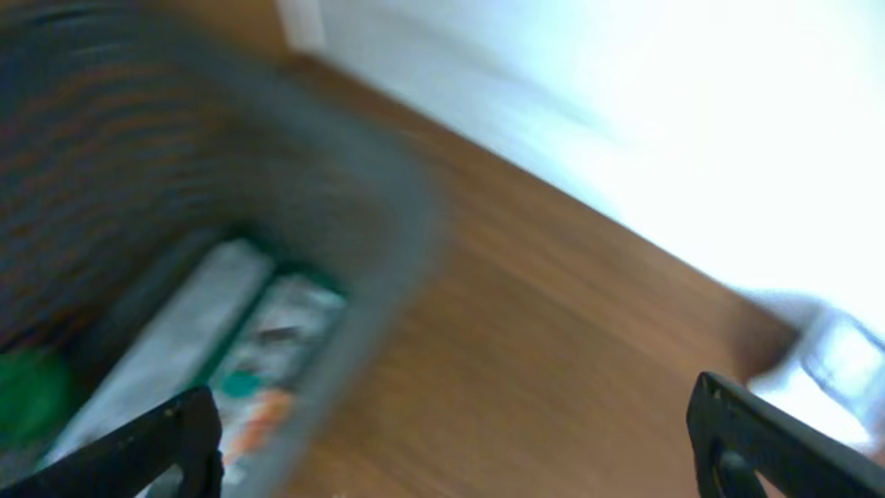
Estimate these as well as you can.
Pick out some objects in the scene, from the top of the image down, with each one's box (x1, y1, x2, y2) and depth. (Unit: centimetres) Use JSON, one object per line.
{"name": "gray plastic basket", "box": [0, 1, 440, 497], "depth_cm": 36.5}
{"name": "green object", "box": [0, 351, 72, 447], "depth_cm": 35.4}
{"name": "green object", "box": [223, 371, 261, 398], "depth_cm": 39.0}

